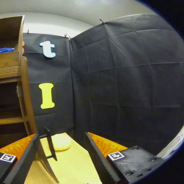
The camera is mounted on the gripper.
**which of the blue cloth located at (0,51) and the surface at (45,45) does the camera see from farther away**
the surface at (45,45)

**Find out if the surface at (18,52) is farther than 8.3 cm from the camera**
yep

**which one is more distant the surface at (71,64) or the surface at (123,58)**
the surface at (71,64)

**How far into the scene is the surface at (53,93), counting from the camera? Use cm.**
approx. 34.2 cm

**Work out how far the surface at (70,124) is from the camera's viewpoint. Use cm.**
approx. 39.2 cm

